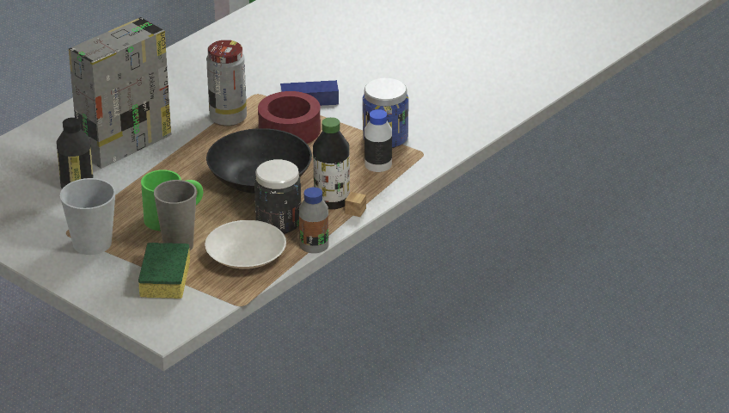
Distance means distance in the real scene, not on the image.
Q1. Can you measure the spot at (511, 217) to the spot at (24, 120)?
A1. 121 centimeters.

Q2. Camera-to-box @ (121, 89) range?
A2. 378 centimeters.

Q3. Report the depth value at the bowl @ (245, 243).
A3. 363 centimeters.

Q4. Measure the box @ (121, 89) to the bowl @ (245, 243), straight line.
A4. 37 centimeters.

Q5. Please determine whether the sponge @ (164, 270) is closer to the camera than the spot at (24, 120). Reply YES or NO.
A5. YES.

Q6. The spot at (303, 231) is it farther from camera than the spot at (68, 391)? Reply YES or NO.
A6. NO.

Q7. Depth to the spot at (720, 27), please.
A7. 562 centimeters.

